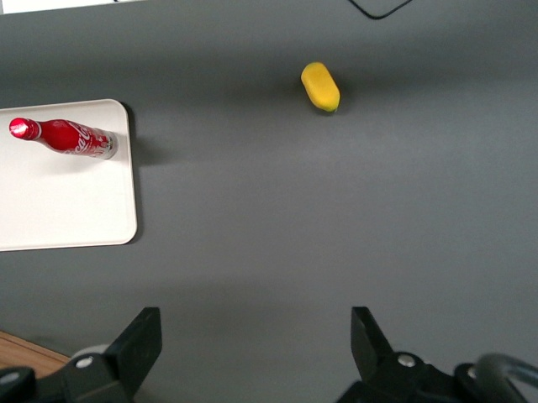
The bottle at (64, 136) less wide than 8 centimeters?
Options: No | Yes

Yes

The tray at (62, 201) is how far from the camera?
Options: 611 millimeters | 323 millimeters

611 millimeters

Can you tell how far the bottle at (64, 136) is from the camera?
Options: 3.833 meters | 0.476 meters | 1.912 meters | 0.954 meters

0.476 meters

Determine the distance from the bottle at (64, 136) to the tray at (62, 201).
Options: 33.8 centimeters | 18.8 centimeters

18.8 centimeters

